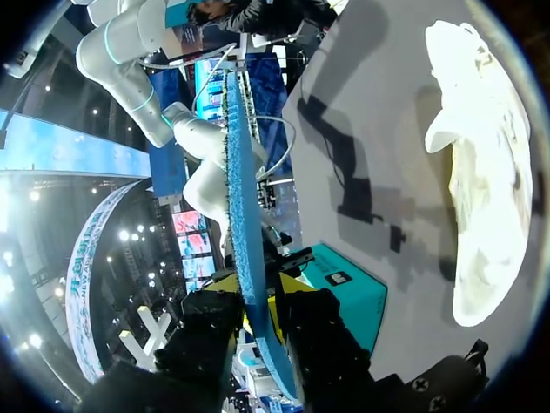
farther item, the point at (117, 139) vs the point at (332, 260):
point at (117, 139)
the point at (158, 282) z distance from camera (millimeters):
5312
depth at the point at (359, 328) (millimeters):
310
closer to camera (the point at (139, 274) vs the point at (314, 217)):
point at (314, 217)
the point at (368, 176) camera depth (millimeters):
345
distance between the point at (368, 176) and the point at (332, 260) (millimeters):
269
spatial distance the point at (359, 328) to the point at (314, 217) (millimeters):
450
